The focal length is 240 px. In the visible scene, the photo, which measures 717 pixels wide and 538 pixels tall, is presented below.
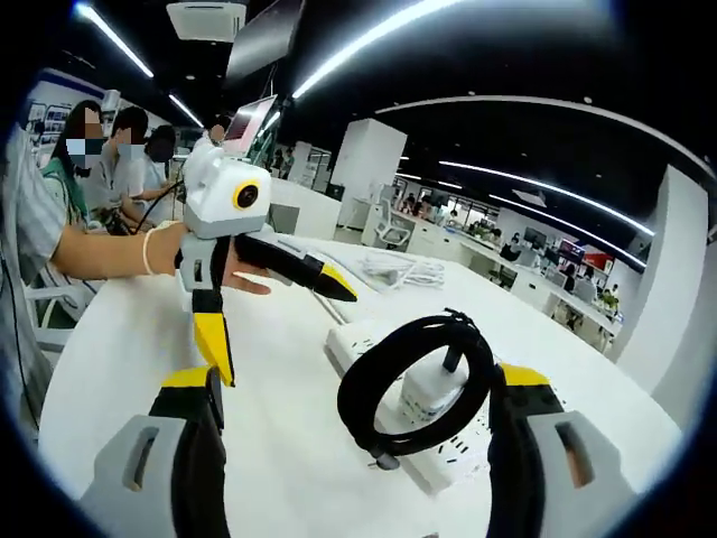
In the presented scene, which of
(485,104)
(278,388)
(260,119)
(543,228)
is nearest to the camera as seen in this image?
(278,388)

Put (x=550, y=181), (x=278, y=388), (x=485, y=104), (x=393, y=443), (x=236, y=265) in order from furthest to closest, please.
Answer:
(x=550, y=181) → (x=485, y=104) → (x=236, y=265) → (x=278, y=388) → (x=393, y=443)

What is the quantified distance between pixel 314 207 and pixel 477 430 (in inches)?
84.63

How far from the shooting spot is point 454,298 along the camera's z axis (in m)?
0.556

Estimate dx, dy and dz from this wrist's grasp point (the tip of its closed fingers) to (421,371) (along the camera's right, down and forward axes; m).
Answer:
(0.033, 0.015, 0.018)

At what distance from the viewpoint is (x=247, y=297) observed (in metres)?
0.304

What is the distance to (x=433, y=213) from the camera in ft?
13.783

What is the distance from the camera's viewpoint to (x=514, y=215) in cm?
444.2

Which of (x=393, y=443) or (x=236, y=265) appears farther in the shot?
(x=236, y=265)

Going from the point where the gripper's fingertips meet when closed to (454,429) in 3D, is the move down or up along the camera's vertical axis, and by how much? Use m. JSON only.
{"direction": "down", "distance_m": 0.054}

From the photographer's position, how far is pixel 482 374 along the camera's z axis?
0.122m

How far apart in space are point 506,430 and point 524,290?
2271 millimetres

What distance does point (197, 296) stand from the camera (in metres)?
0.138

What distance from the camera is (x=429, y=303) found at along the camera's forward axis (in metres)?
0.482

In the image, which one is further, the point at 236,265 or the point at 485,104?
the point at 485,104

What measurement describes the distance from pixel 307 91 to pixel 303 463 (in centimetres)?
518.7

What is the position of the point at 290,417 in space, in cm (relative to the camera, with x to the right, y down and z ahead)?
(-5.4, 12.3, 15.9)

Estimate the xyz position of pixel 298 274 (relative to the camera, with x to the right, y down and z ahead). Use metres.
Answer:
(-0.060, 0.007, 0.241)

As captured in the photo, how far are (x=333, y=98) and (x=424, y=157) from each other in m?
2.545

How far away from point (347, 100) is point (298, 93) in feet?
3.294

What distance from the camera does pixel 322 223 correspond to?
2.217 m

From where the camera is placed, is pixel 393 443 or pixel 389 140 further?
pixel 389 140

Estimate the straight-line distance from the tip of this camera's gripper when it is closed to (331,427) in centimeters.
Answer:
9.0

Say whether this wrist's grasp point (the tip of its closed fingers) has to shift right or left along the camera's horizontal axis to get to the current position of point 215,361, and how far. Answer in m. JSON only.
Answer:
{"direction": "left", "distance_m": 0.097}

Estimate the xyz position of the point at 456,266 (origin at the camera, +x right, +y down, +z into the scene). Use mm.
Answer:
(442, -4, 985)

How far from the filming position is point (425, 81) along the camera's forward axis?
2416 mm

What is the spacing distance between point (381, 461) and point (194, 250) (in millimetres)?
206
